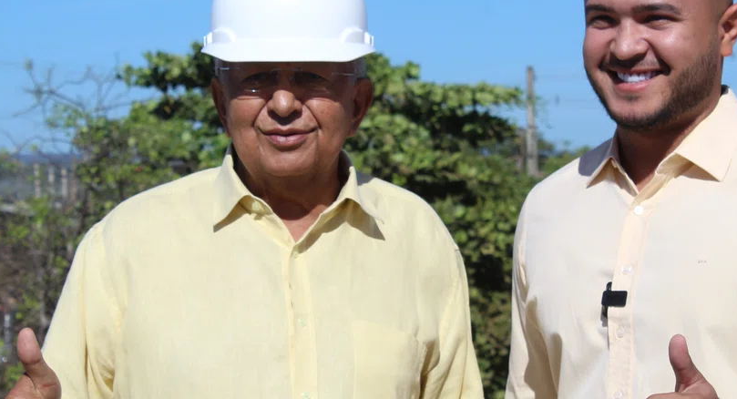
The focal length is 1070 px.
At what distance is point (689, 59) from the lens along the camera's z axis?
7.84ft

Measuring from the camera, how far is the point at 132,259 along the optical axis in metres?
2.62

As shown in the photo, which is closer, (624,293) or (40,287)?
(624,293)

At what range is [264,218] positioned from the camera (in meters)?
2.68

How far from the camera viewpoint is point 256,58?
2638 millimetres

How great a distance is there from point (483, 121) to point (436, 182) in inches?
46.0

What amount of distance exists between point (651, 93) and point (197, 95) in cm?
529

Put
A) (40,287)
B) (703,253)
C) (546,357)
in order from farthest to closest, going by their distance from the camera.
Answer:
1. (40,287)
2. (546,357)
3. (703,253)

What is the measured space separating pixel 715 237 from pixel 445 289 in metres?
0.76

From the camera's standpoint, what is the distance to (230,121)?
2.71 m

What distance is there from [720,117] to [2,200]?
5.47 metres

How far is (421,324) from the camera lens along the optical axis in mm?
2685

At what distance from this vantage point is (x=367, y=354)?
257 cm

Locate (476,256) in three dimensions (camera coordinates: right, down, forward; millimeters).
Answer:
(689, 362, 6789)

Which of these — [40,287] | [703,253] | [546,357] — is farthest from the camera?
[40,287]

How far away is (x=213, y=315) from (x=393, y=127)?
4491 millimetres

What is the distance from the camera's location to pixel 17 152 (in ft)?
21.7

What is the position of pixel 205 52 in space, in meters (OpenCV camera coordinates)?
(-0.42, -0.38, 2.79)

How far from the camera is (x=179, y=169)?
22.1ft

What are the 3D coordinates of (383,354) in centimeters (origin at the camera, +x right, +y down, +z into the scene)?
(4, 37, 259)

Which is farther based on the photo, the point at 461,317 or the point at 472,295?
the point at 472,295

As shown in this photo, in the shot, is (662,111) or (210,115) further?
(210,115)

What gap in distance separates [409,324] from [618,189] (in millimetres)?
610
